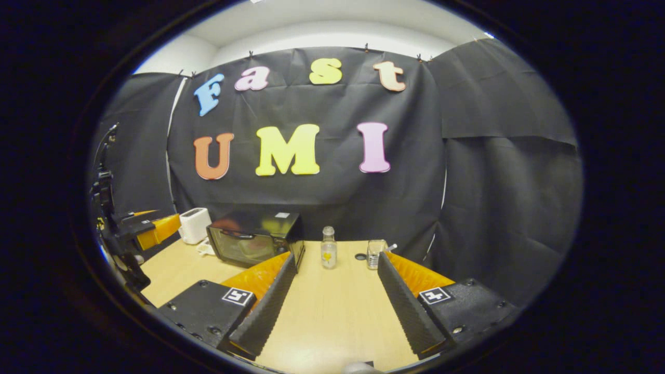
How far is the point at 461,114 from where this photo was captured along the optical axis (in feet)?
1.900

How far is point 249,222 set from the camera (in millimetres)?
558

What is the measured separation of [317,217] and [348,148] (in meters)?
0.436

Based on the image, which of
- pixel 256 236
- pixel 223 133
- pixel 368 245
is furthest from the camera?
pixel 223 133

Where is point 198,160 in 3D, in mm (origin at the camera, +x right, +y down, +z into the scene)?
(-800, -207, 731)

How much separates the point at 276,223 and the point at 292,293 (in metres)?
0.290

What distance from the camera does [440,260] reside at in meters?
0.759

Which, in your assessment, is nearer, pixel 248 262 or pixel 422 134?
pixel 248 262

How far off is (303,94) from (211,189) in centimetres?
80.4

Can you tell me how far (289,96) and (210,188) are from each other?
0.748 metres

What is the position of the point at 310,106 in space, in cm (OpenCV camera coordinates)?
(-12.2, -52.3, 79.0)

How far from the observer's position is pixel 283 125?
0.797 m

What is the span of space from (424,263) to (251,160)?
130.8 centimetres

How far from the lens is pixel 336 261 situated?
57.6cm

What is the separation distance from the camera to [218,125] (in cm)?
71.5

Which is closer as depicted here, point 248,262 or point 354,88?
point 248,262

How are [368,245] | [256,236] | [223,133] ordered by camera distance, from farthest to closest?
[223,133], [368,245], [256,236]

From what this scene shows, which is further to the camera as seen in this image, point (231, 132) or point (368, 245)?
point (231, 132)

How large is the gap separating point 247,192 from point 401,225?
0.865 m

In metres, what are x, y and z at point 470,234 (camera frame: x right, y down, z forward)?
(0.671, 0.235, 0.568)

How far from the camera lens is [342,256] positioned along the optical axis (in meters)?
0.654

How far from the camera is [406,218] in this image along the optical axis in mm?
852

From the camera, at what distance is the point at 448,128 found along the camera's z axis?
0.705m
